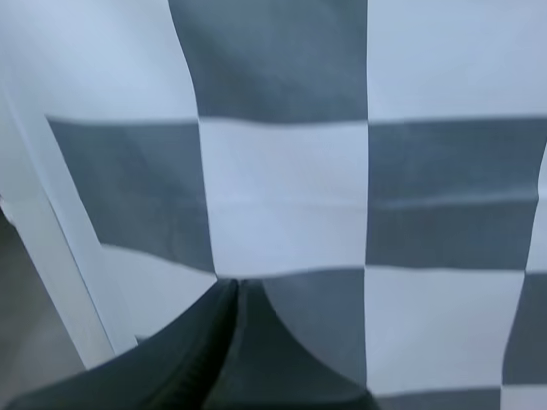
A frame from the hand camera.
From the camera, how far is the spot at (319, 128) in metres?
0.345 m.
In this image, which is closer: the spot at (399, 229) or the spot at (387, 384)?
The spot at (399, 229).
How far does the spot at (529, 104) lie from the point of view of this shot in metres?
0.316 m.
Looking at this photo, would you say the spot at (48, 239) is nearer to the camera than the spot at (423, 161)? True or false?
False.
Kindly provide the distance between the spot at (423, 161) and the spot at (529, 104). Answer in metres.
0.096 m.
